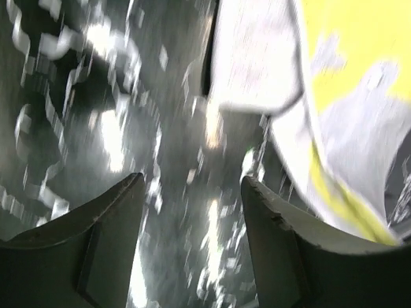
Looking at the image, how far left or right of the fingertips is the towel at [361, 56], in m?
0.140 meters to the right, roughly.
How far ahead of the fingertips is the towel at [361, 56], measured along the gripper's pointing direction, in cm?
14.3 centimeters along the approach axis.
